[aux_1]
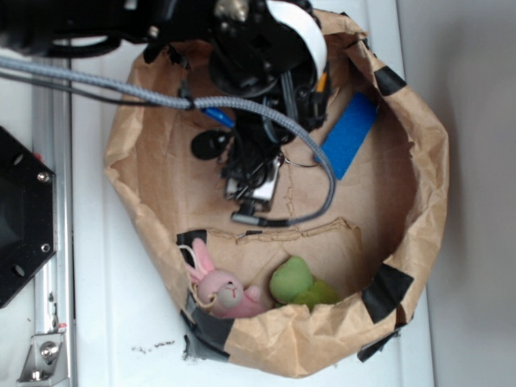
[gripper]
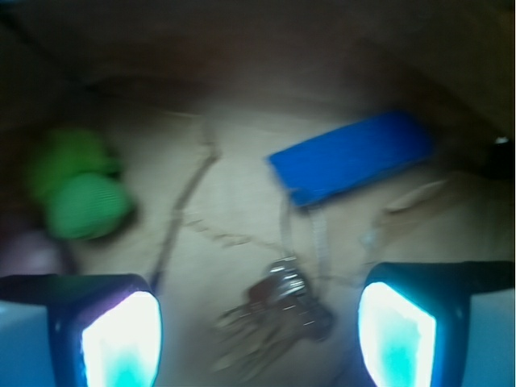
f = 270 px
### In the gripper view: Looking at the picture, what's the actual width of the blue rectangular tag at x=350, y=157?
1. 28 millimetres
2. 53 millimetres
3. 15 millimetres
1

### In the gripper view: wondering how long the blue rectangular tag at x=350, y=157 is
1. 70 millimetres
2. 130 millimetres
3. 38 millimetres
1

